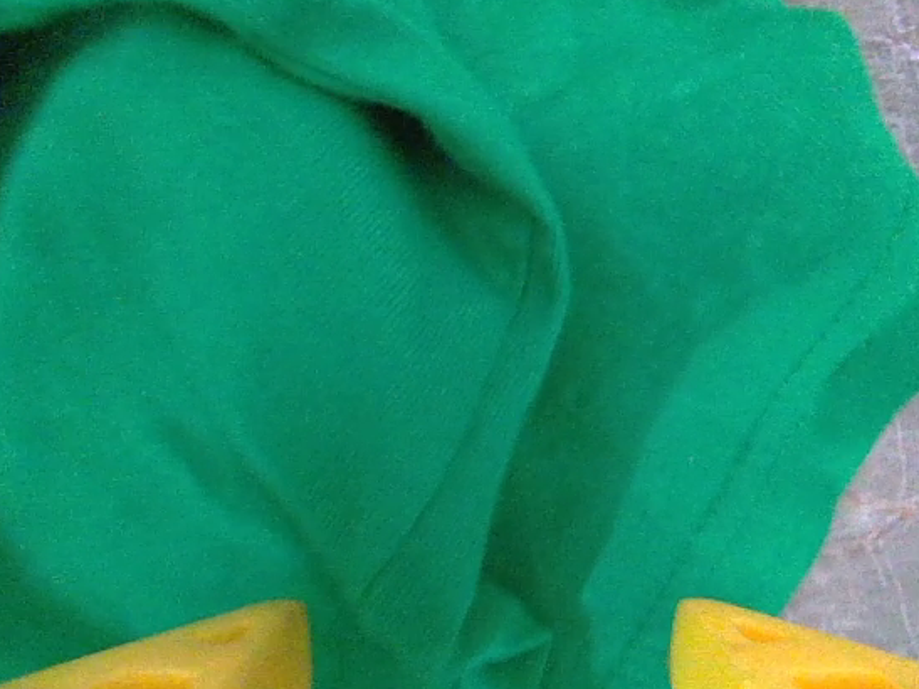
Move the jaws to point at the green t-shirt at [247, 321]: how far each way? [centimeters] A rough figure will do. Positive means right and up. (-4, 4)
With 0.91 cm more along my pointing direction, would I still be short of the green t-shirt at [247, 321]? Yes.
